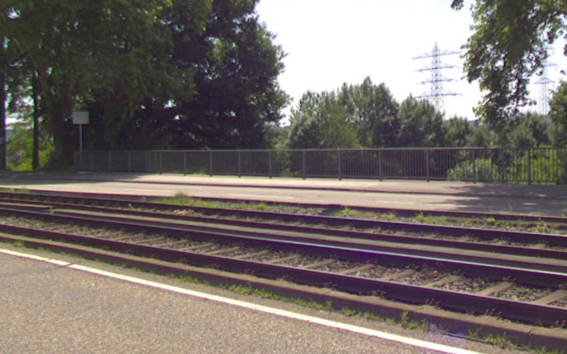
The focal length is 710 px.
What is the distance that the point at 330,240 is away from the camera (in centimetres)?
1188

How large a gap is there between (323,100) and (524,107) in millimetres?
53418

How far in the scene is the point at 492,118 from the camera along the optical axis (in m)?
26.7

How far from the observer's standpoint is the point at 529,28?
77.9ft

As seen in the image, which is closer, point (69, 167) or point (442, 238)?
point (442, 238)

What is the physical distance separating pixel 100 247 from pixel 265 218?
15.6 ft

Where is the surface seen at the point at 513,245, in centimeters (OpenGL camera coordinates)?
(366, -106, -1100)

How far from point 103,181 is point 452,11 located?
22225 mm

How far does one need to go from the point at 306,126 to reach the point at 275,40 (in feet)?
74.5

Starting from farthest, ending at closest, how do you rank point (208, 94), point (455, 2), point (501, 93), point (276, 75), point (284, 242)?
point (276, 75)
point (208, 94)
point (501, 93)
point (455, 2)
point (284, 242)

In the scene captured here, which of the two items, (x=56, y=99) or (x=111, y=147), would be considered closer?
(x=111, y=147)

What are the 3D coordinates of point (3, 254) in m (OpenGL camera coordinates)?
(-3.95, -1.06, -10.66)

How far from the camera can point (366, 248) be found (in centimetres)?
1036

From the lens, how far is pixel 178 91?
41.9 metres

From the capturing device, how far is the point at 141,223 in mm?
15985

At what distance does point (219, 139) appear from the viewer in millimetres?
55341

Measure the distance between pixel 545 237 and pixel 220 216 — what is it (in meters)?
7.72

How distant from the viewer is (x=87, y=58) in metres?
46.7

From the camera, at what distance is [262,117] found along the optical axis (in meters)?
56.3

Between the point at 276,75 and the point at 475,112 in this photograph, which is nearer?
the point at 475,112

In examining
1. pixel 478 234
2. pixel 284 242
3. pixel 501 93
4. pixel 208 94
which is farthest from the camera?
pixel 208 94

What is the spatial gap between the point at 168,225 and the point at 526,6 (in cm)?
1291

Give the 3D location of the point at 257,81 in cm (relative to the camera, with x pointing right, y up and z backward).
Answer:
(-188, 719, -5517)
